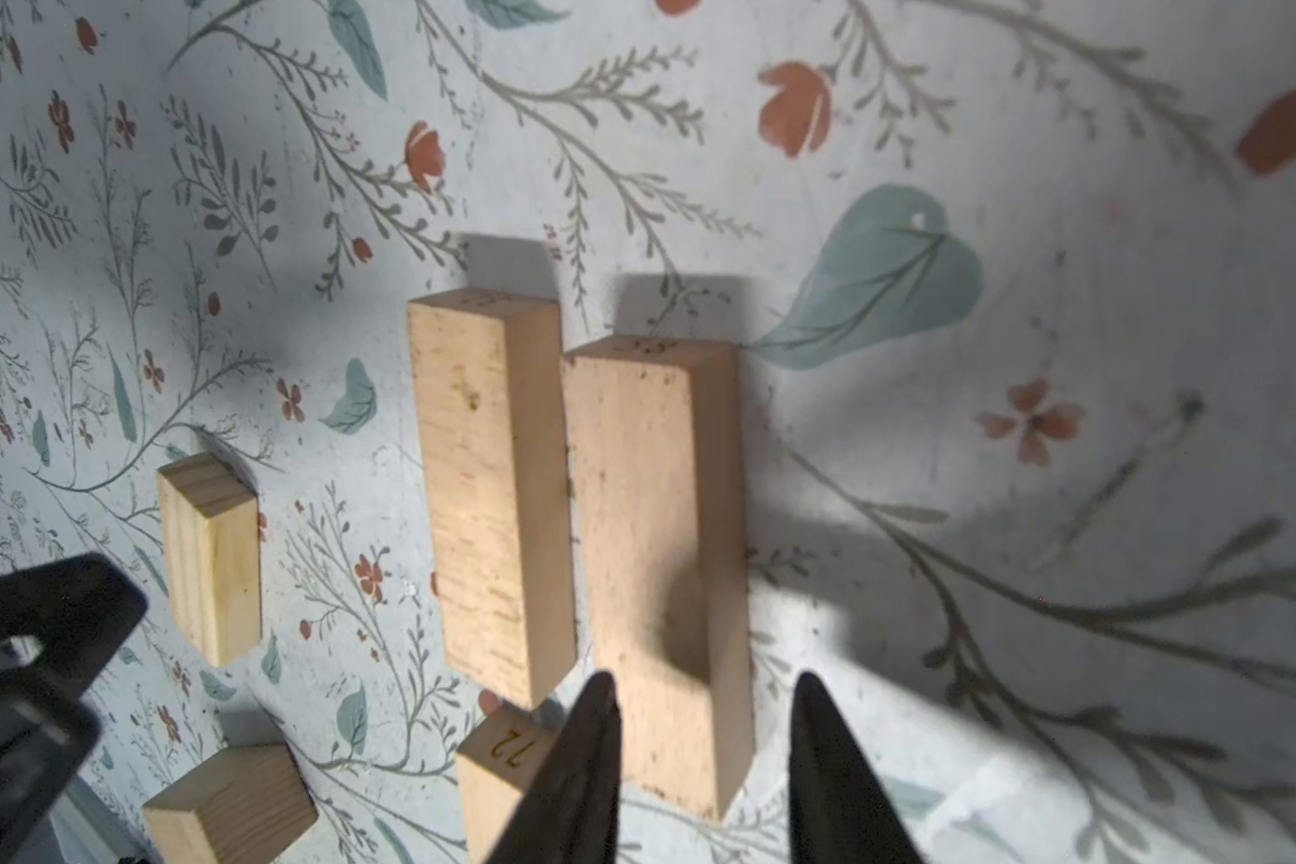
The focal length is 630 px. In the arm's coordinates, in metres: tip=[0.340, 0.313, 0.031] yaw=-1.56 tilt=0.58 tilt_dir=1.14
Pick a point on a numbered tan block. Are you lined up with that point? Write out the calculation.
Numbered tan block: pixel (646, 390)
Going straight down, the gripper lands at: (716, 682)
Gap right in the image ≈ -0.011 m
Gap up in the image ≈ 0.044 m
Image right, in the arm's axes = (cos(yaw), sin(yaw)) = (cos(-1.56), sin(-1.56)) = (0.011, -1.000)
Image up, in the arm's axes = (-sin(yaw), cos(yaw)) = (1.000, 0.011)
Move = gap right × image right + gap up × image up = -0.011 × (0.011, -1.000) + 0.044 × (1.000, 0.011) = (0.044, 0.011) m
New position = tip + move = (0.340, 0.313) + (0.044, 0.011) = (0.384, 0.324) m
Length of the move = √(0.044² + 0.011²) = 0.045 m
Lined up (within 0.02 m)? 0.045 ≥ 0.02, so no
